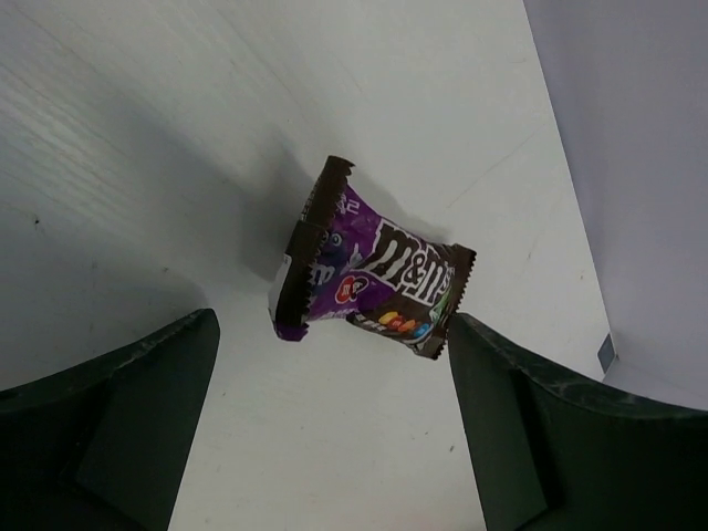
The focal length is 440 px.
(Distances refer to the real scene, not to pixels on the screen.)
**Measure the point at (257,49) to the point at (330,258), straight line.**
7cm

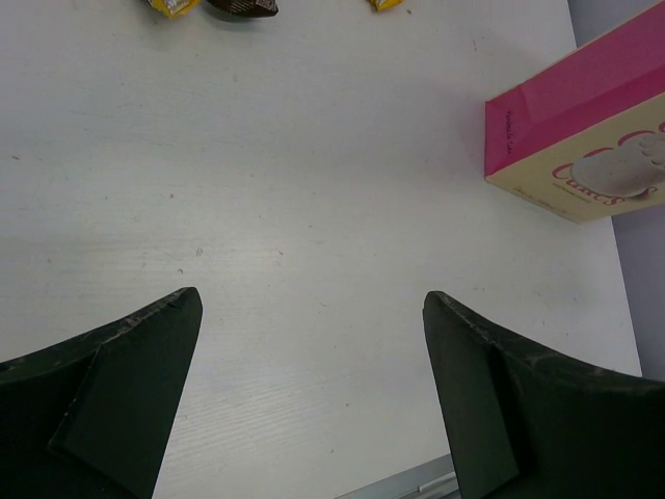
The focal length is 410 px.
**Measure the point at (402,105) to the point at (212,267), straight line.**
27cm

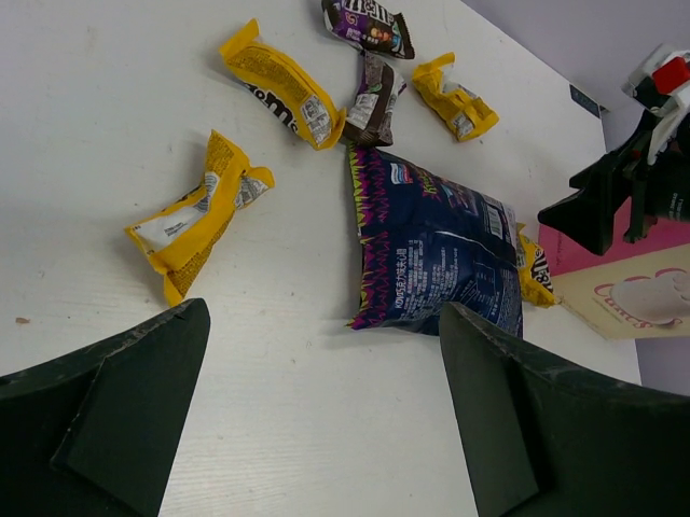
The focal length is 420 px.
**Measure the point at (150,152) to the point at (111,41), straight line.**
9cm

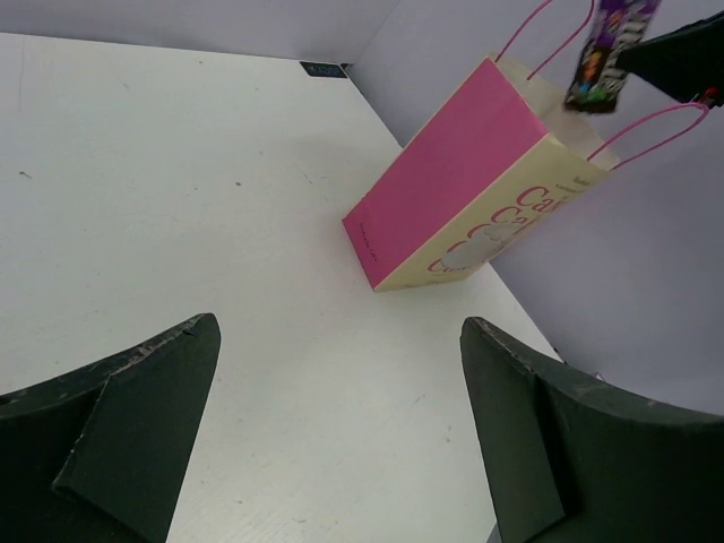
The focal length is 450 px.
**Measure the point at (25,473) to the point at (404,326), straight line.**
51cm

